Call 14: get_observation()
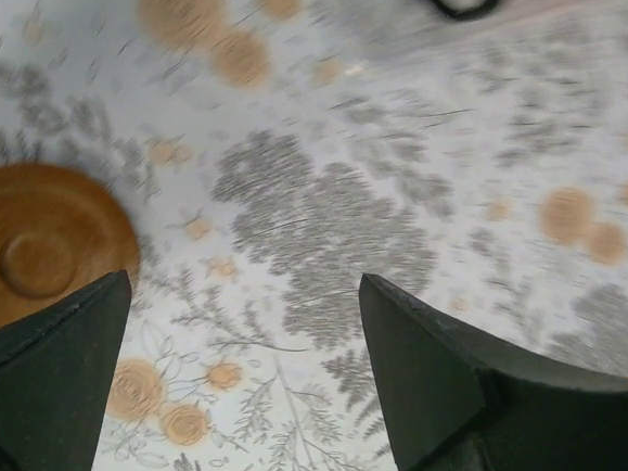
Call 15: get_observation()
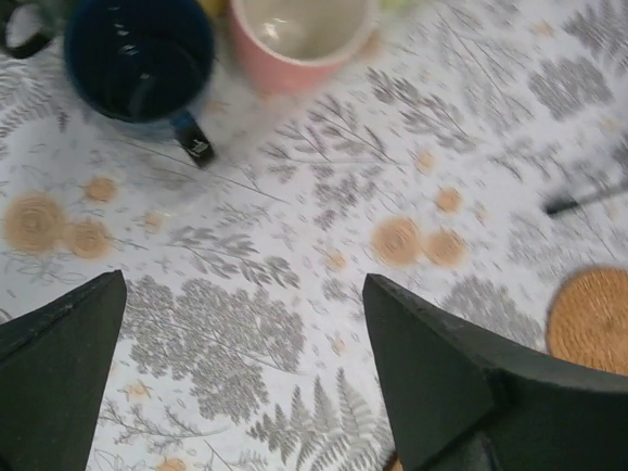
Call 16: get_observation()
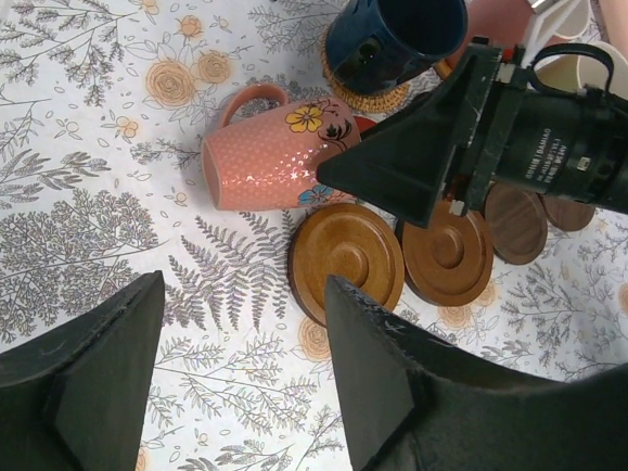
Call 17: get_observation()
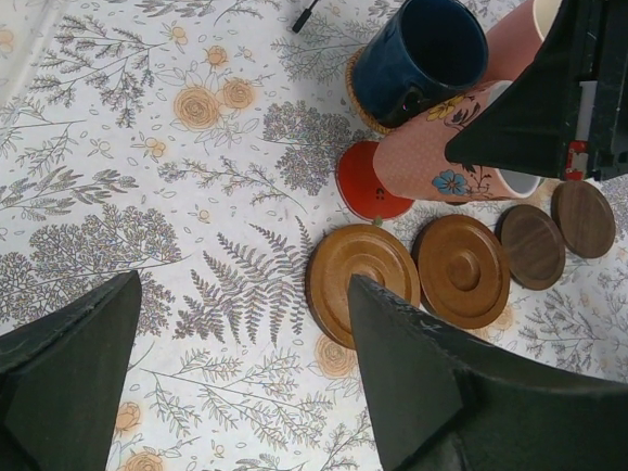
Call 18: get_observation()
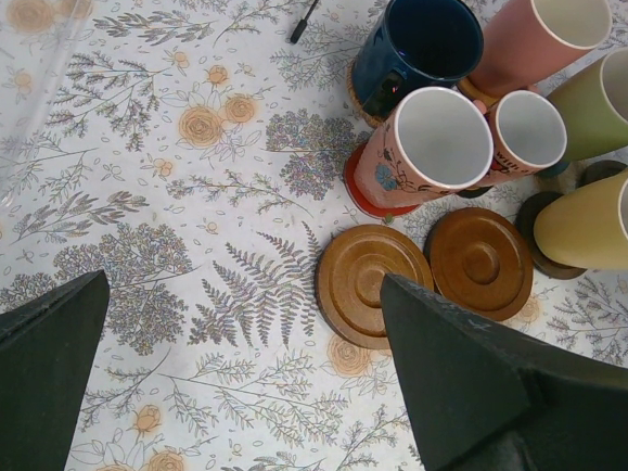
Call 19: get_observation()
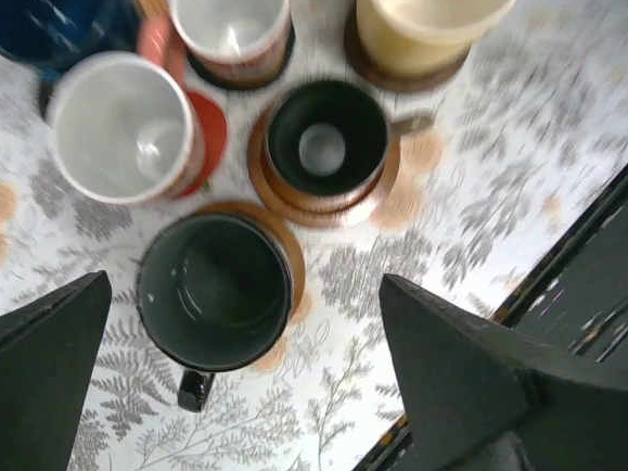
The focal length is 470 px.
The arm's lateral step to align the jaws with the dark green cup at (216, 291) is 0.9 in left.
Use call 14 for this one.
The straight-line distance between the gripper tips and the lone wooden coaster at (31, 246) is 6.1 in.
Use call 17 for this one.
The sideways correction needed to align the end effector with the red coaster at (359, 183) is 4.1 in right.
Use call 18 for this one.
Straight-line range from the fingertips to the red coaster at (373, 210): 12.1 in.
